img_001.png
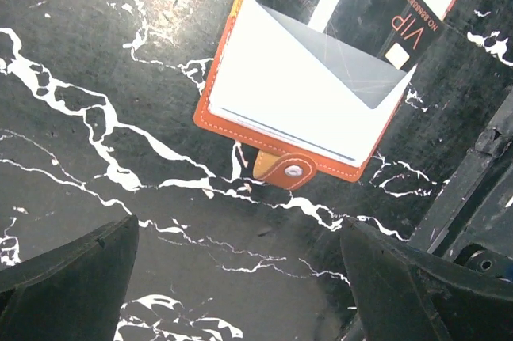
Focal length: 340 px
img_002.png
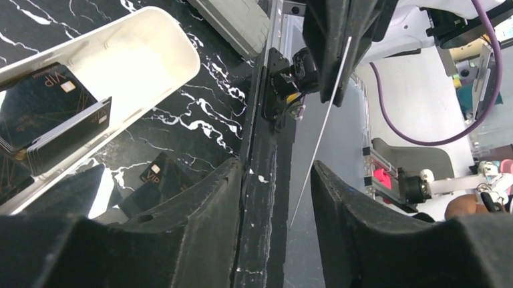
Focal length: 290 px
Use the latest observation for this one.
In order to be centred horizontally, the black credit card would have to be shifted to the right.
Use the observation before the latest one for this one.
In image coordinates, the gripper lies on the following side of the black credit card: left.
